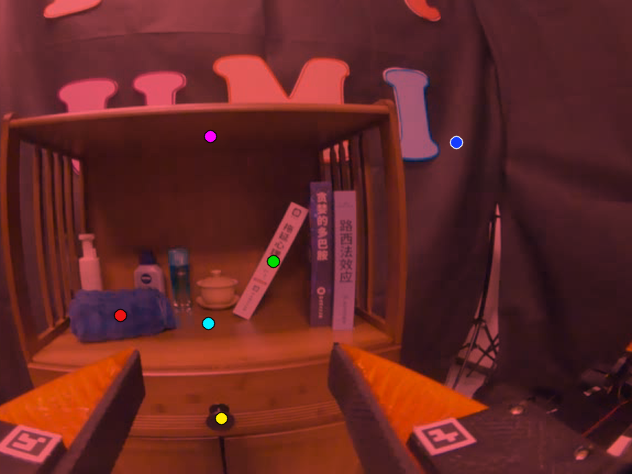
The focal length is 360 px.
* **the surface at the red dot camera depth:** 48.8 centimetres
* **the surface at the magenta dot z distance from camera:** 57.0 centimetres
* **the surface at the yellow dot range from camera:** 41.9 centimetres
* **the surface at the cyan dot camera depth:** 60.1 centimetres
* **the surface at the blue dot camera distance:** 101.5 centimetres
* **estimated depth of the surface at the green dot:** 62.6 centimetres
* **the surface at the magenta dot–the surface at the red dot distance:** 37.1 centimetres
